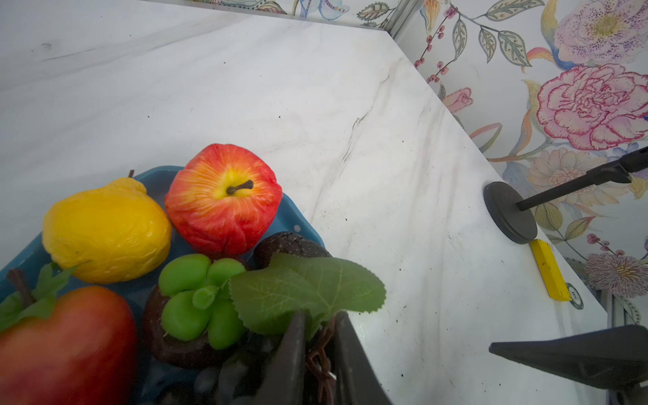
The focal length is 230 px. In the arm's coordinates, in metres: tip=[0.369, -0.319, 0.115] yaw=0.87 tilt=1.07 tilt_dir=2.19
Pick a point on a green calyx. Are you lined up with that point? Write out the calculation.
Green calyx: at (194, 280)
Going straight down, the gripper lands at: (321, 325)
Gap right in the image: about -0.054 m
Gap up in the image: about 0.020 m
Image right, in the arm's axes = (cos(yaw), sin(yaw)) = (cos(0.87), sin(0.87)) = (0.645, 0.764)
Image up, in the arm's axes = (-sin(yaw), cos(yaw)) = (-0.764, 0.645)
Move = gap right * image right + gap up * image up = -0.054 * (0.645, 0.764) + 0.020 * (-0.764, 0.645) = (-0.050, -0.028) m
Target = tip + move = (0.369, -0.319) + (-0.050, -0.028) = (0.319, -0.347) m
Distance to move = sqrt((-0.050)^2 + (-0.028)^2) = 0.057 m
Lined up (within 0.02 m)? 0.057 >= 0.02, so no
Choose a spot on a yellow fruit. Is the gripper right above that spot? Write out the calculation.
Yellow fruit: at (106, 230)
Going straight down, the gripper lands at: (321, 325)
Gap right in the image: about -0.098 m
Gap up in the image: about 0.039 m
Image right, in the arm's axes = (cos(yaw), sin(yaw)) = (cos(0.87), sin(0.87)) = (0.645, 0.764)
Image up, in the arm's axes = (-sin(yaw), cos(yaw)) = (-0.764, 0.645)
Move = gap right * image right + gap up * image up = -0.098 * (0.645, 0.764) + 0.039 * (-0.764, 0.645) = (-0.093, -0.050) m
Target = tip + move = (0.369, -0.319) + (-0.093, -0.050) = (0.276, -0.369) m
Distance to move = sqrt((-0.093)^2 + (-0.050)^2) = 0.106 m
Lined up (within 0.02 m)? 0.106 >= 0.02, so no
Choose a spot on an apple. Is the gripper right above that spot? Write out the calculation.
Apple: at (223, 197)
Going straight down, the gripper lands at: (321, 325)
Gap right in the image: about -0.049 m
Gap up in the image: about 0.062 m
Image right, in the arm's axes = (cos(yaw), sin(yaw)) = (cos(0.87), sin(0.87)) = (0.645, 0.764)
Image up, in the arm's axes = (-sin(yaw), cos(yaw)) = (-0.764, 0.645)
Move = gap right * image right + gap up * image up = -0.049 * (0.645, 0.764) + 0.062 * (-0.764, 0.645) = (-0.079, 0.003) m
Target = tip + move = (0.369, -0.319) + (-0.079, 0.003) = (0.290, -0.316) m
Distance to move = sqrt((-0.079)^2 + 0.003^2) = 0.079 m
Lined up (within 0.02 m)? 0.079 >= 0.02, so no
